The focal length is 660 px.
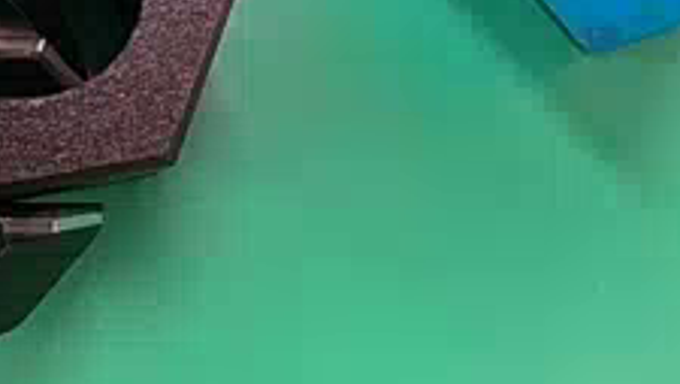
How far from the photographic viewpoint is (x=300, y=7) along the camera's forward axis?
24.7cm

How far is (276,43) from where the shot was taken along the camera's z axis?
0.24 meters

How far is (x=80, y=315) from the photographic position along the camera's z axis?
0.704 feet

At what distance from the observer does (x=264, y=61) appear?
24.1cm
